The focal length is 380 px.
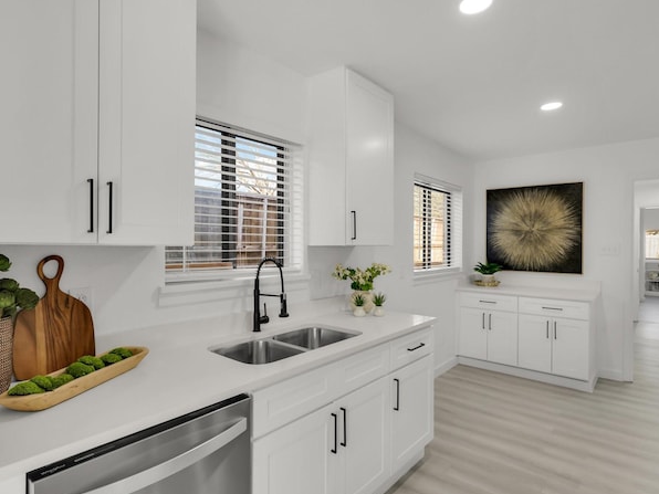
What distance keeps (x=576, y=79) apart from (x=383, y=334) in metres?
2.10

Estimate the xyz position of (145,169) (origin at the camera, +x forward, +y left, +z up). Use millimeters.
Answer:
(1416, 684, 288)

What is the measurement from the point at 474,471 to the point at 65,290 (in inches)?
96.1

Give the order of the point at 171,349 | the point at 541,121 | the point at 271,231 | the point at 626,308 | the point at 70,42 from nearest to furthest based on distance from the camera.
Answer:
the point at 70,42, the point at 171,349, the point at 271,231, the point at 541,121, the point at 626,308

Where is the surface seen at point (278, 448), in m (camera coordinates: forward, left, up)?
(1.47, 0.20, -0.77)

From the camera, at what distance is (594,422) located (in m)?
3.05

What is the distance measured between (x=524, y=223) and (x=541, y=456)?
109 inches

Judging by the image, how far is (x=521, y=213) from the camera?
15.0 feet

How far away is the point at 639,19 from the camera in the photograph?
184 centimetres

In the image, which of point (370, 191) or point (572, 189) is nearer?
point (370, 191)

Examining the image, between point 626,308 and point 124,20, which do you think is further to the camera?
point 626,308

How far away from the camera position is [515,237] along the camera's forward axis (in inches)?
181

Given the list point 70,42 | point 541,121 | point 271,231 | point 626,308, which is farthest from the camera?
point 626,308

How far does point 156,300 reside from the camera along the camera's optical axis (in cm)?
176

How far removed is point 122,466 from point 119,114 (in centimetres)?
112

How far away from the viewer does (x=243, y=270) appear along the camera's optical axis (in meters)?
2.21

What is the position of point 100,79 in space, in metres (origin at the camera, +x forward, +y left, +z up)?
(1.29, 0.78, 0.57)

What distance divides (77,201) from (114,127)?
0.95ft

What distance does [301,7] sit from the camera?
1.78 m

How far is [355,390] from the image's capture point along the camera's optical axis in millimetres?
1853

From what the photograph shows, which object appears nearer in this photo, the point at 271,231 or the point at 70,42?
the point at 70,42

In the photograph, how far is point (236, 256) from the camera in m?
2.20

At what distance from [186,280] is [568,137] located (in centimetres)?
387
